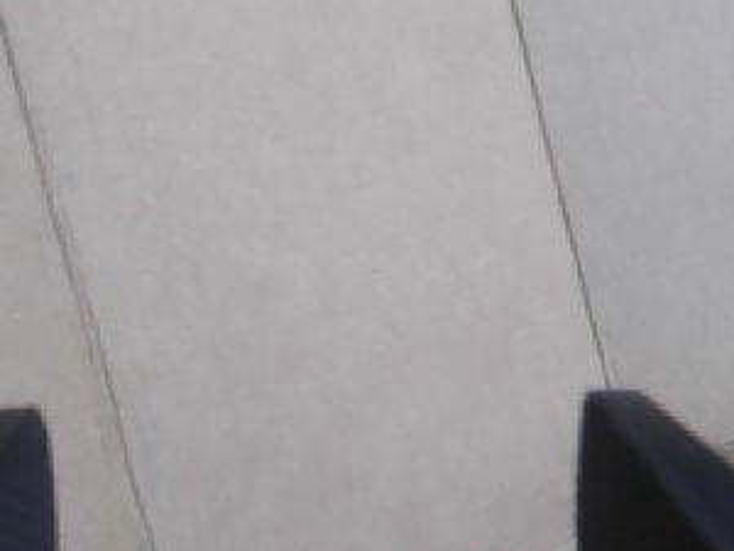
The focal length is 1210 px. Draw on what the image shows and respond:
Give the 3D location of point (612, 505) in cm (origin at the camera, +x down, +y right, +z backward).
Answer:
(2.0, 2.1, -11.0)

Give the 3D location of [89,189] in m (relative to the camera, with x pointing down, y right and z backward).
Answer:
(-0.019, -0.060, -0.259)

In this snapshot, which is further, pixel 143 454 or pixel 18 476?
pixel 143 454

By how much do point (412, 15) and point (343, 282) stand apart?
0.083 metres

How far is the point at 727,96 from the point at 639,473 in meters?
0.396

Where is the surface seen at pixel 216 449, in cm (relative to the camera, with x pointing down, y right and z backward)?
(4.0, -3.4, -28.0)

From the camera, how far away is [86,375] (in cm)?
25.6

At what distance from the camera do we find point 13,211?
246 millimetres

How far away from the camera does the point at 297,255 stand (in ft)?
0.992

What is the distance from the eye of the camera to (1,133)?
245 mm

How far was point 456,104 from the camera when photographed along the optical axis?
13.87 inches

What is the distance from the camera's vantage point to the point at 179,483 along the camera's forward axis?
0.272 m

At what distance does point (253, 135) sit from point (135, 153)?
36 millimetres

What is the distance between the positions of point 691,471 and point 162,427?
0.604 feet

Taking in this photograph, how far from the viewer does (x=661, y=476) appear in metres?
0.099

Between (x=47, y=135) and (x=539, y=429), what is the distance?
18.2 centimetres

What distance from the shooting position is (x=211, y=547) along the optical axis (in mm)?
277

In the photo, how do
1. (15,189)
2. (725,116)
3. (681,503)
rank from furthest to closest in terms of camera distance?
(725,116), (15,189), (681,503)

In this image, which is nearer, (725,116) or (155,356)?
(155,356)

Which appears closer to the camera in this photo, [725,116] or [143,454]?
[143,454]

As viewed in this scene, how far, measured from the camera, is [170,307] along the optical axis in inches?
10.75

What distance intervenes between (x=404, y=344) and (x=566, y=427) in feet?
0.248

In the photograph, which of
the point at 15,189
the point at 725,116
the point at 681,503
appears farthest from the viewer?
the point at 725,116
